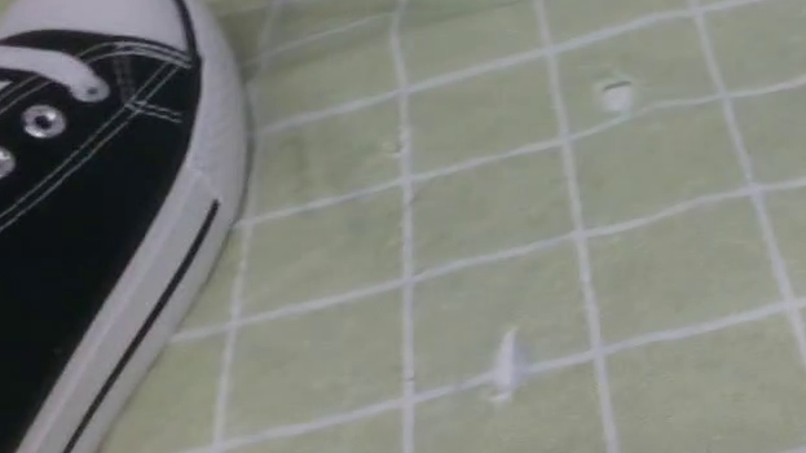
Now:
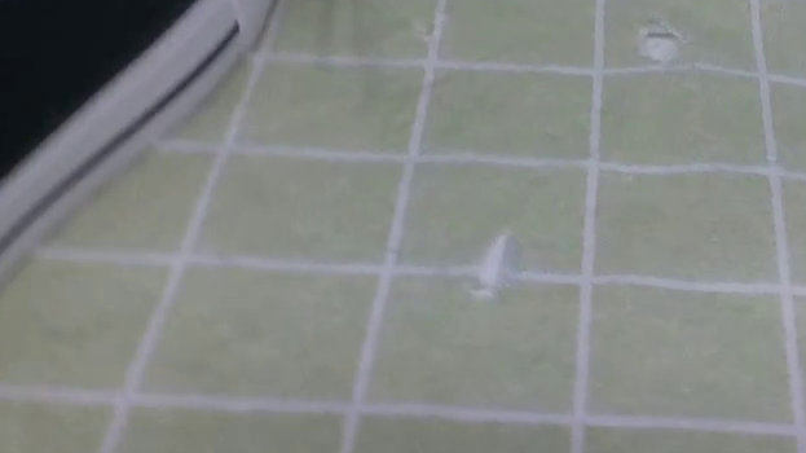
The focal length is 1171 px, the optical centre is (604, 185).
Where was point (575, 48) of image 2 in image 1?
[538, 123]
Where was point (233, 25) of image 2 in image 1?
[212, 201]
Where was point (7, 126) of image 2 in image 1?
[18, 371]
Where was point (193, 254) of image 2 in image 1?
[225, 435]
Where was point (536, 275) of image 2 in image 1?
[548, 362]
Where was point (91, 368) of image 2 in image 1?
out of view
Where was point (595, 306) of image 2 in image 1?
[612, 377]
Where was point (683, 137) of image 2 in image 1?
[661, 181]
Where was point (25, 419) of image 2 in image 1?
out of view
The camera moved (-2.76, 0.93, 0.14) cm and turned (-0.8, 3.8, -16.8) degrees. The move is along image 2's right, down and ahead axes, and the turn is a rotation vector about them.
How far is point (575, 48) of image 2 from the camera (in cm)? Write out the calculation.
In image 1: (538, 123)
Lens distortion: small
Without the rotation = (538, 123) rotated by (0.8, -3.8, 16.8) degrees = (484, 79)
Disparity in x = 484 - 575 = -91 px
Pixels from centre = 484 - 604 = -120 px
Depth = (focal length * move right - pixels from centre * move ahead) / disparity = (1171 * (-2.76) - (-120) * 0.14) / (-91) = (-3231.96 - (-16.8)) / (-91) = -3215.16 / (-91) = 35.3 cm
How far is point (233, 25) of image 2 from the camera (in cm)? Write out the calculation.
In image 1: (212, 201)
Lens distortion: small
Without the rotation = (212, 201) rotated by (0.8, -3.8, 16.8) degrees = (139, 57)
Disparity in x = 139 - 233 = -94 px
Pixels from centre = 139 - 604 = -465 px
Depth = (focal length * move right - pixels from centre * move ahead) / disparity = (1171 * (-2.76) - (-465) * 0.14) / (-94) = (-3231.96 - (-65.1)) / (-94) = -3166.86 / (-94) = 33.7 cm
